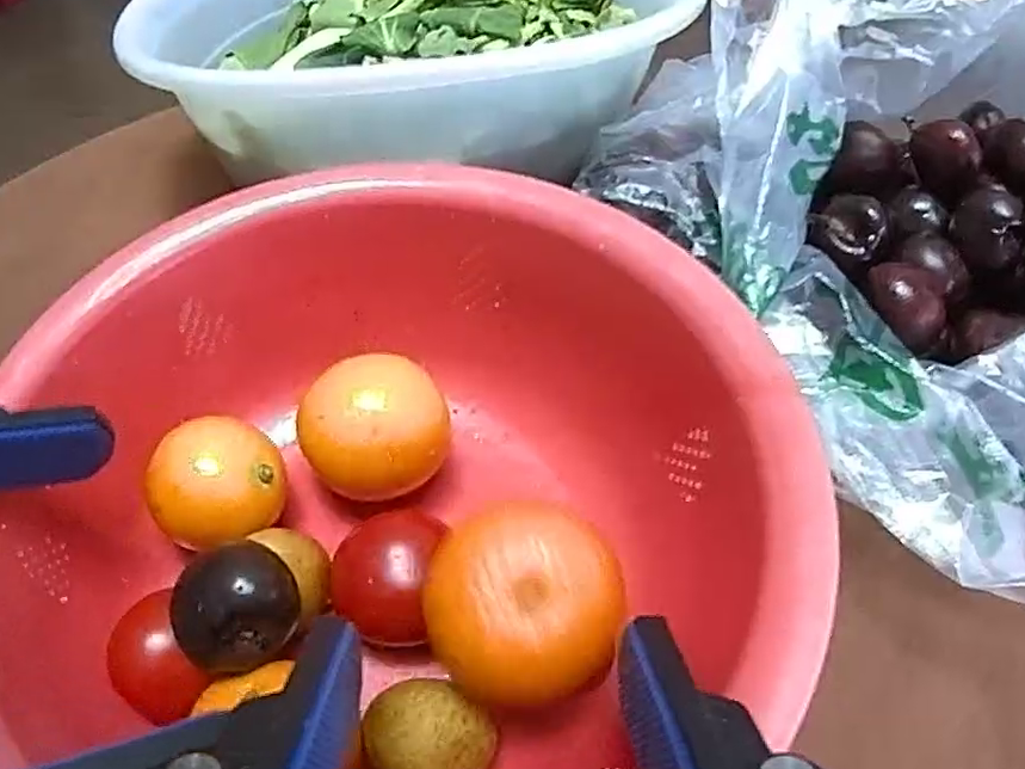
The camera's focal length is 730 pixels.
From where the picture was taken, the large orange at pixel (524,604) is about 13 centimetres away.
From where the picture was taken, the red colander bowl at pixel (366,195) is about 19 centimetres away.
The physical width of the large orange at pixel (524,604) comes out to 4 centimetres.
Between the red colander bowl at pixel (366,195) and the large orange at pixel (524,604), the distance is 12 centimetres.
